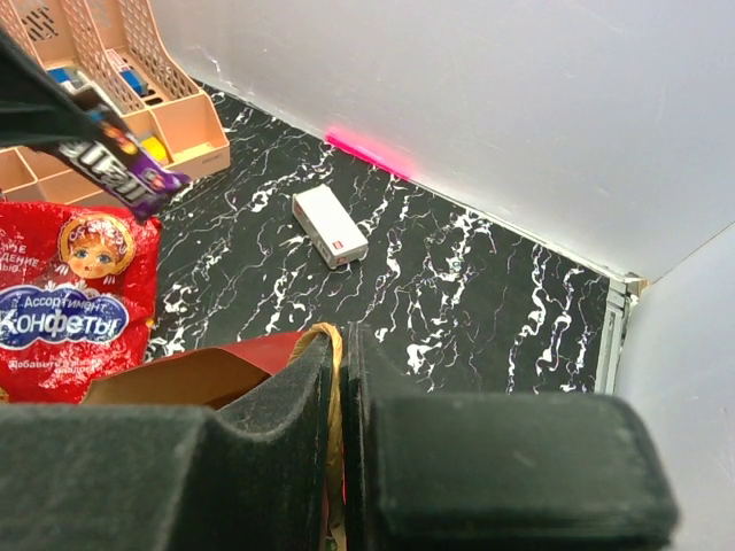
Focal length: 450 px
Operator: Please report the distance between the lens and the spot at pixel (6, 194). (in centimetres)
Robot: Maybe 47.4 centimetres.
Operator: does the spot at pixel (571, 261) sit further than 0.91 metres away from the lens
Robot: No.
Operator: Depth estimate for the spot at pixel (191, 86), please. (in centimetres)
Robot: 64.8 centimetres.
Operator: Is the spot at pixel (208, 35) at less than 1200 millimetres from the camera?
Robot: Yes.
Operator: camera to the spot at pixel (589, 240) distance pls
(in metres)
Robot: Close to 0.719 metres.
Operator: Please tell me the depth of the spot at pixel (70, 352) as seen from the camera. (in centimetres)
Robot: Close to 42.4 centimetres.
